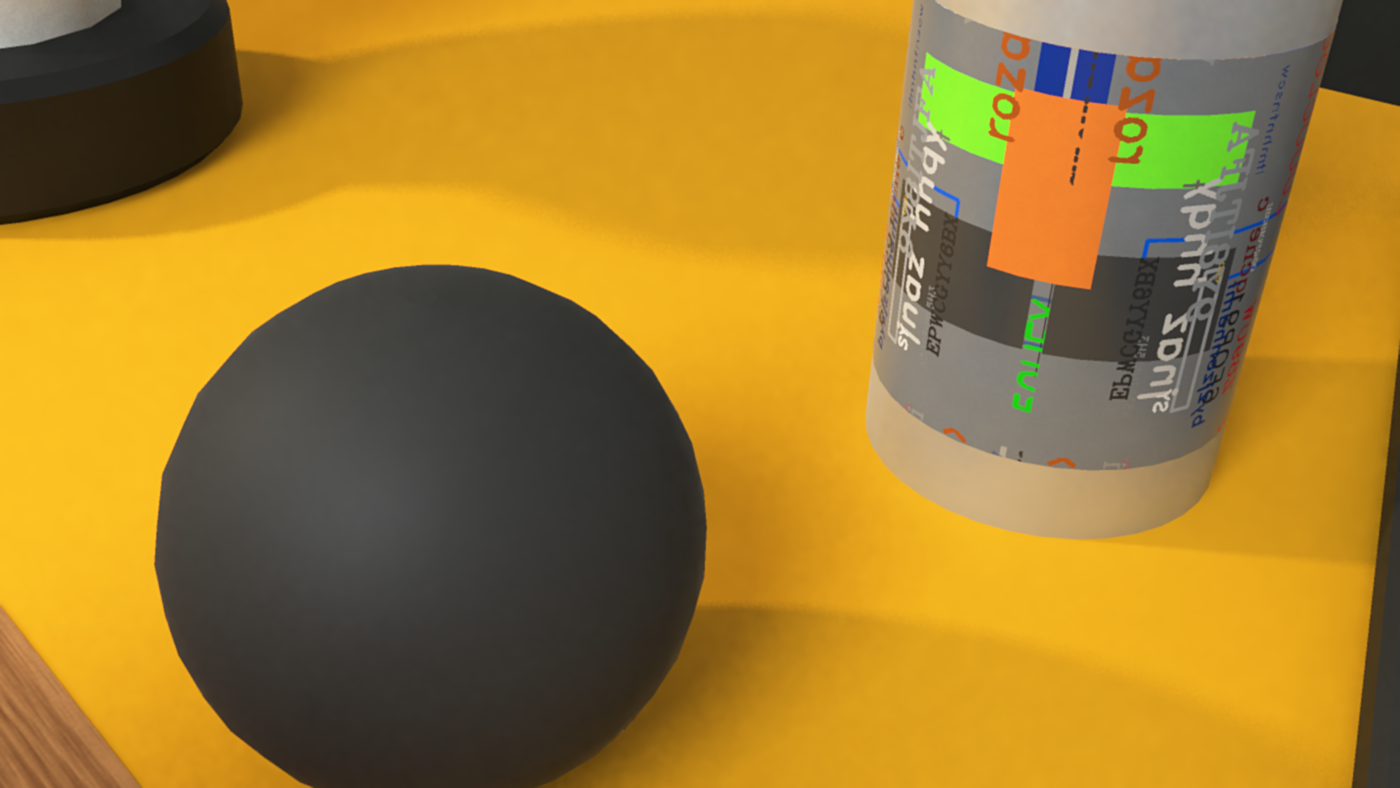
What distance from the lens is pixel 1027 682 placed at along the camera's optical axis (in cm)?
22.5

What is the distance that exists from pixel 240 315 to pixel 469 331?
160 millimetres

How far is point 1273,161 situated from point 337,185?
23.4 cm

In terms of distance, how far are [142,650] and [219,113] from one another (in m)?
0.197

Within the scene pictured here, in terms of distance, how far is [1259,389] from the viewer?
0.302 meters

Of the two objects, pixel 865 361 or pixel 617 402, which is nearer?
pixel 617 402

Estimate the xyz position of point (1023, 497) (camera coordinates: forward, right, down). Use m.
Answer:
(0.253, 0.057, 0.018)

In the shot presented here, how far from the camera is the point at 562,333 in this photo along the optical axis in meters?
0.177

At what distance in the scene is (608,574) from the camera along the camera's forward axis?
16.7cm

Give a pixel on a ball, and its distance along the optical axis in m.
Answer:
[430, 534], 0.158 m

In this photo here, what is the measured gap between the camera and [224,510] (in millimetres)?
163

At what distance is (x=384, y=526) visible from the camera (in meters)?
0.158

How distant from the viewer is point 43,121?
13.16 inches

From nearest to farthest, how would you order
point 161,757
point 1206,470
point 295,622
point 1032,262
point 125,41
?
point 295,622
point 161,757
point 1032,262
point 1206,470
point 125,41

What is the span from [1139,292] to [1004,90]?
1.54 inches

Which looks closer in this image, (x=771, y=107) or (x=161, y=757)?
(x=161, y=757)

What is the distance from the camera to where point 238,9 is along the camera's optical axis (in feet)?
1.599

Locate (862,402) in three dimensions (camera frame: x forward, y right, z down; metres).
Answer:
(0.292, 0.033, 0.002)
